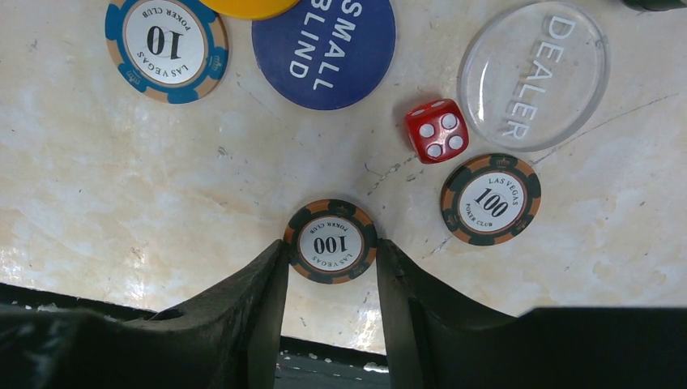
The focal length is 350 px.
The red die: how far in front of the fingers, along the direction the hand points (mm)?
12 mm

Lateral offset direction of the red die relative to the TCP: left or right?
right

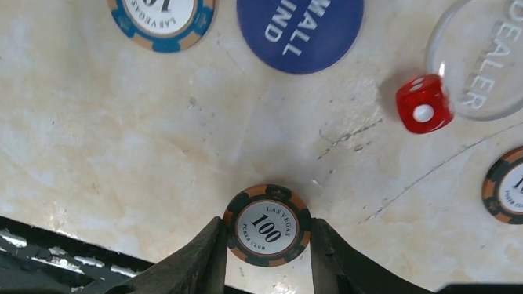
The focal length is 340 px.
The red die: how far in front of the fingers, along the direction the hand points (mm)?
20 mm

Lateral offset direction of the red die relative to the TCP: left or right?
right

